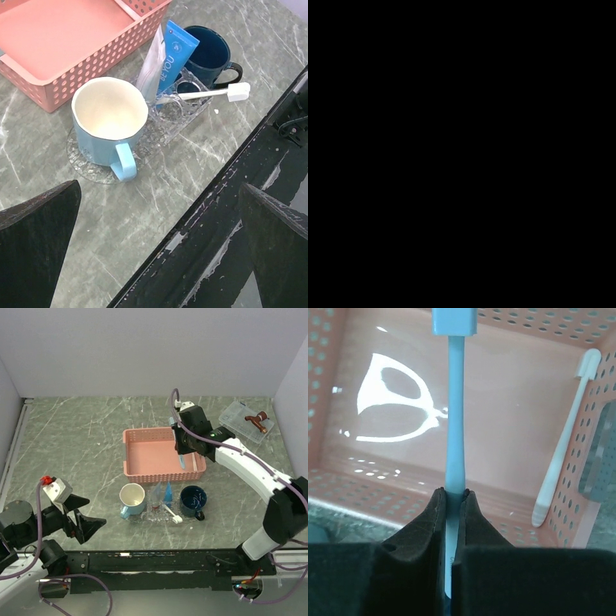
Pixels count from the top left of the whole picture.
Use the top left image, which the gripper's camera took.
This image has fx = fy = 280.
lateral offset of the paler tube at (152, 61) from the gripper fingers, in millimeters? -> 16 mm left
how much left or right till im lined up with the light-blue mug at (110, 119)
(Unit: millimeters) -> 73 mm left
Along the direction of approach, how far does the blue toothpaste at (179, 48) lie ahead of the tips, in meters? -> 0.243 m
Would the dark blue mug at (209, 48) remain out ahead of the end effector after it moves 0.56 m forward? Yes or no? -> no
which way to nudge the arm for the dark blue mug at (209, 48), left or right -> right
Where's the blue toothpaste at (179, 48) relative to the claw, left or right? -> right
